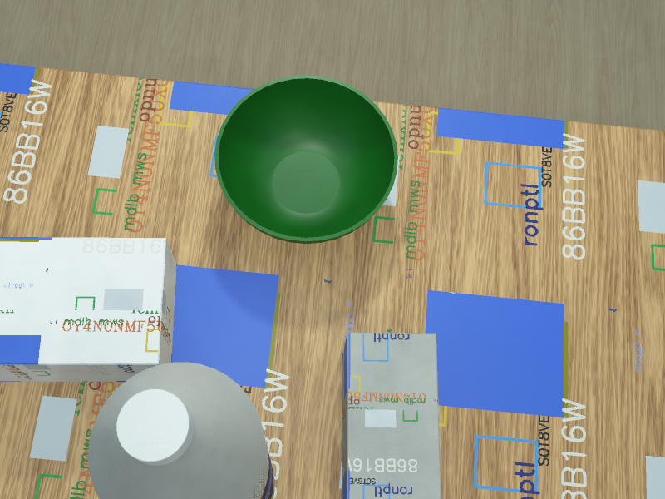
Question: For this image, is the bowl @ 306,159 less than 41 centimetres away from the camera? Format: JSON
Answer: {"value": false}

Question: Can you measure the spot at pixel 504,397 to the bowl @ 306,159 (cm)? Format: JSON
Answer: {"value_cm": 25.6}

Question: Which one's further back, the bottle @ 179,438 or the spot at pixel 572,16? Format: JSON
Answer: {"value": "spot at pixel 572,16"}

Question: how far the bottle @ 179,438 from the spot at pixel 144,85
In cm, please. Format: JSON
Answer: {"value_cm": 47.5}

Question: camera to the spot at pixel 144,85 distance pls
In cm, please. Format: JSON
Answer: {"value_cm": 77.3}

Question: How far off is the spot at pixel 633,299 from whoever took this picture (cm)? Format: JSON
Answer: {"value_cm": 72.4}

